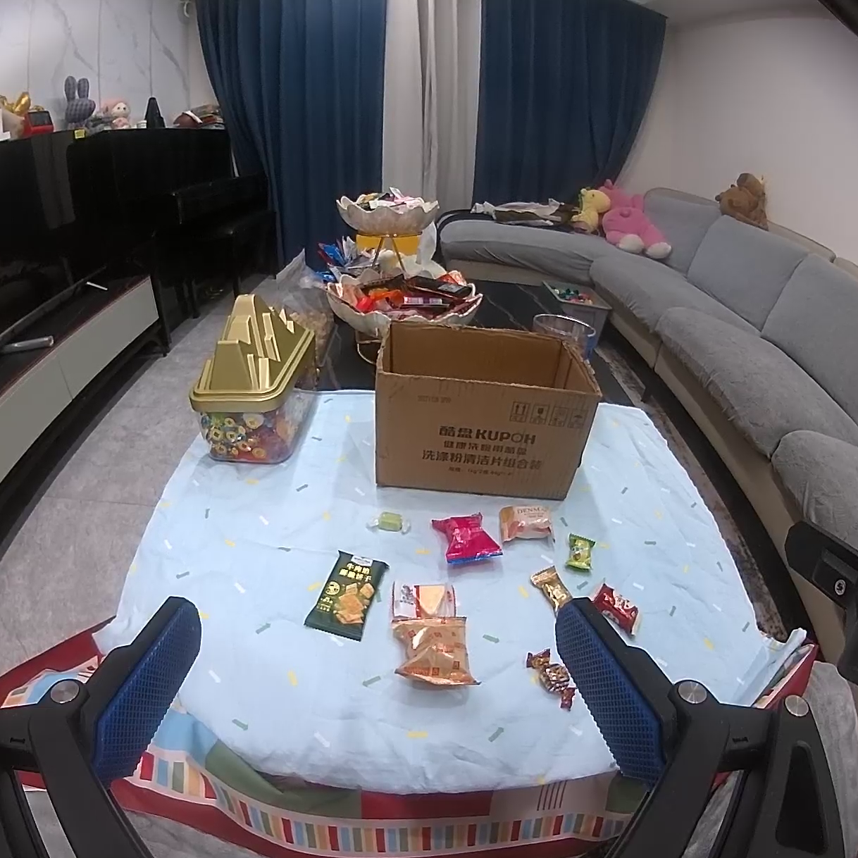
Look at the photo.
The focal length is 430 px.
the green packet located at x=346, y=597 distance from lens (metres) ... 0.390
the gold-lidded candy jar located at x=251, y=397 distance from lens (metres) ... 0.484
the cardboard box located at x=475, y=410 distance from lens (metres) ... 0.424
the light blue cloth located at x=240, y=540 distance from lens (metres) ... 0.451
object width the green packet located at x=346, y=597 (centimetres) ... 4.8
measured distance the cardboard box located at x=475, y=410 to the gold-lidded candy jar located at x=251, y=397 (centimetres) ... 25.3
